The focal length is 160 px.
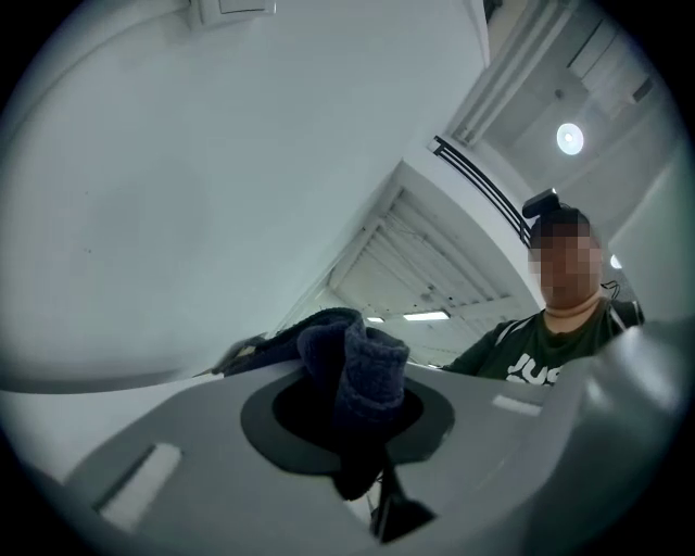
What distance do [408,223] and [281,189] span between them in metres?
1.811

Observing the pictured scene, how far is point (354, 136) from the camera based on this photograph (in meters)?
0.448

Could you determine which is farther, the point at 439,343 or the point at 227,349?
the point at 439,343

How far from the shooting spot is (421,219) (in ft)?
5.599

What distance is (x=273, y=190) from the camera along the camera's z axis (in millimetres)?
358

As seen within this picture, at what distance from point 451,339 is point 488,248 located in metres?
2.415

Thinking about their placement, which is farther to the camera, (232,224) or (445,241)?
(445,241)

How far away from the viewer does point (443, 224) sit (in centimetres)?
155.5

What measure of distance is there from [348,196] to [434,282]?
2.033 m

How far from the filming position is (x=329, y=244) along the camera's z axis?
4.163 feet

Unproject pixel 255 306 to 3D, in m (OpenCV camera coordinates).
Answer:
(-0.444, 0.158, 0.776)

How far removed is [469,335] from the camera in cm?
235.5

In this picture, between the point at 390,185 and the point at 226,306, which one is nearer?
the point at 226,306

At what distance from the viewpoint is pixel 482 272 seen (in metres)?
1.579

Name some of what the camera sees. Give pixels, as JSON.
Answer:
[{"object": "bunched cloth", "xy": [353, 375]}]

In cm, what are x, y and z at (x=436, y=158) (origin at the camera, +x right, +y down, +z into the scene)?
(85.0, -107.5, 117.8)

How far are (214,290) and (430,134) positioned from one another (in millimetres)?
2190

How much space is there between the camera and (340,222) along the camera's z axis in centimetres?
106.9
